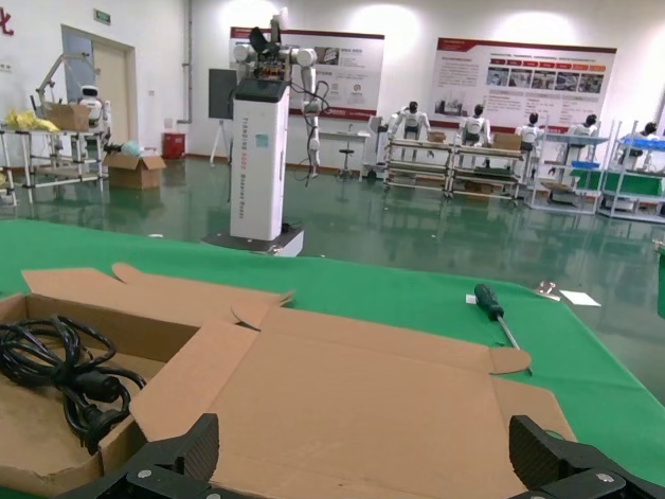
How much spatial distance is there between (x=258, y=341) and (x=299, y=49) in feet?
8.32

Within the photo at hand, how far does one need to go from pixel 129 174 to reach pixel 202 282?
504.0 cm

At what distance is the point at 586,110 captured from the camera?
618.6 cm

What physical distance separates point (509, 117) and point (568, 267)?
3607 millimetres

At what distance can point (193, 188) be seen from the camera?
5.27 metres

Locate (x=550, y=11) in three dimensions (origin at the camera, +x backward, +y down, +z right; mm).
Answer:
(-5998, -3473, 3170)

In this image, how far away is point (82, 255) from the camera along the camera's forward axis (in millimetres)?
744

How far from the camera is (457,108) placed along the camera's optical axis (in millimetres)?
6470

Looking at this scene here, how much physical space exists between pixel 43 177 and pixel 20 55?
1585mm

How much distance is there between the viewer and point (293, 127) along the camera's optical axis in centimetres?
598.4

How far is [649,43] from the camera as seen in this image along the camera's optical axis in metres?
5.87

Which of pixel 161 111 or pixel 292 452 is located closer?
pixel 292 452

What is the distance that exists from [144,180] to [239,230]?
3.13 m

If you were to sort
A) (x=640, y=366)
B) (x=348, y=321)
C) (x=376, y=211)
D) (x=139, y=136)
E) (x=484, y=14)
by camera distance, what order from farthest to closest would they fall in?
1. (x=139, y=136)
2. (x=484, y=14)
3. (x=376, y=211)
4. (x=640, y=366)
5. (x=348, y=321)

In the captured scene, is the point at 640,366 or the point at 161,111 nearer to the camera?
the point at 640,366

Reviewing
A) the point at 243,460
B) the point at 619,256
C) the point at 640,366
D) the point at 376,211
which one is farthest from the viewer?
the point at 376,211

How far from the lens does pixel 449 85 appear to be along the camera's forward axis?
21.046 feet

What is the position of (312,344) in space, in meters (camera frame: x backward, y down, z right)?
(-0.411, 0.095, -0.019)

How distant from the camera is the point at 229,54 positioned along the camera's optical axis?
6784mm

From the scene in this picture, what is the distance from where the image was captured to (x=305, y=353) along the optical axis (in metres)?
0.40

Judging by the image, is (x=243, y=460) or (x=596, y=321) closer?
(x=243, y=460)

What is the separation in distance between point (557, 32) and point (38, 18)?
6.98m

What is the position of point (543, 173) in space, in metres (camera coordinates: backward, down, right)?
(-6.260, -1.157, 3.203)
